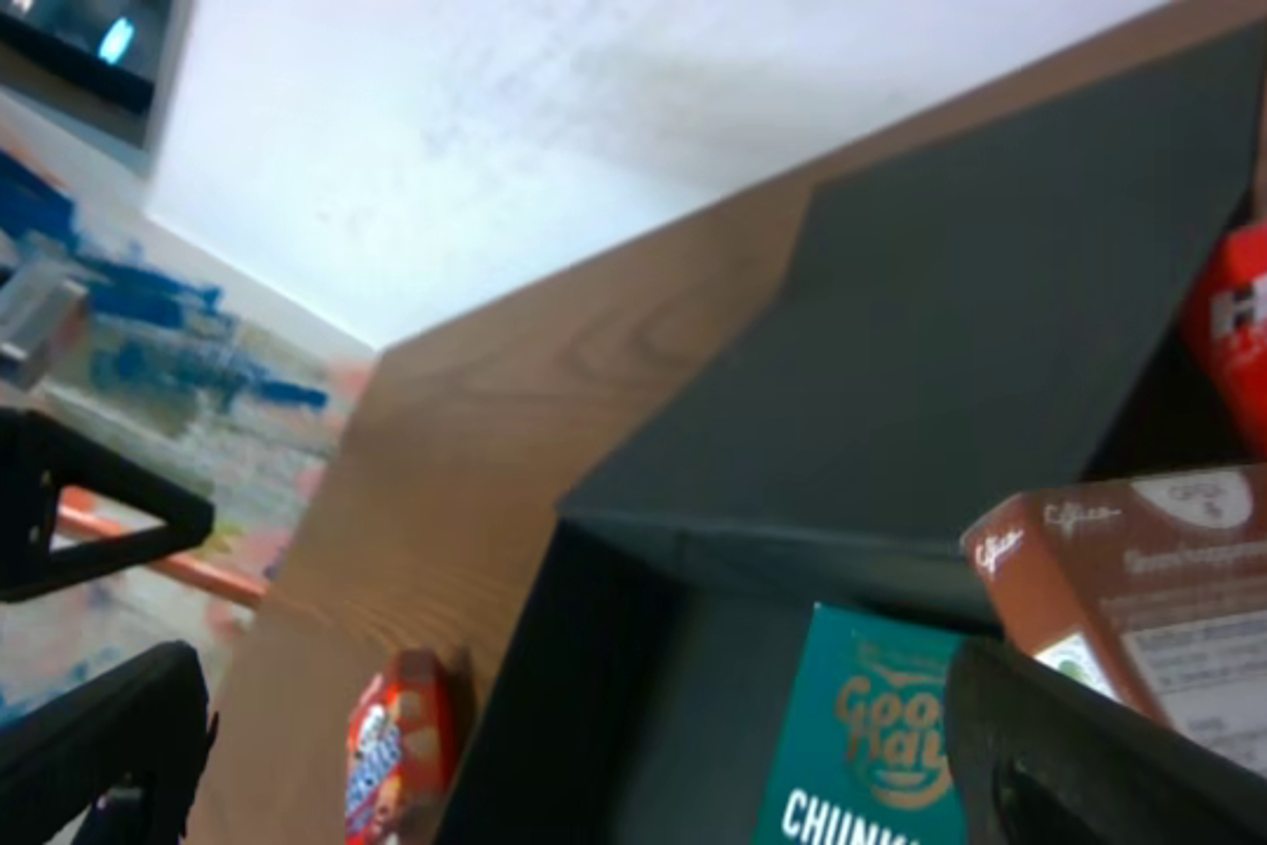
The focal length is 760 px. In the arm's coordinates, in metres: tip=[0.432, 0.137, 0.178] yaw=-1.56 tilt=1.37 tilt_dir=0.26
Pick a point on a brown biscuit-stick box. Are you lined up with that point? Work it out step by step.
Brown biscuit-stick box: pixel (1150, 573)
Going straight down, the gripper lands: below the picture
Offset right in the picture ≈ 0.049 m
Offset up in the picture ≈ 0.036 m
Picture right, in the arm's axes = (cos(yaw), sin(yaw)) = (cos(-1.56), sin(-1.56)) = (0.011, -1.000)
Picture up, in the arm's axes = (-sin(yaw), cos(yaw)) = (1.000, 0.011)
Move = offset right · picture right + offset up · picture up = 0.049 · (0.011, -1.000) + 0.036 · (1.000, 0.011) = (0.037, -0.049) m
Target = tip + move = (0.432, 0.137) + (0.037, -0.049) = (0.469, 0.088) m
Length of the move = √(0.037² + (-0.049)²) = 0.061 m
Lined up (within 0.02 m)? 0.061 ≥ 0.02, so no
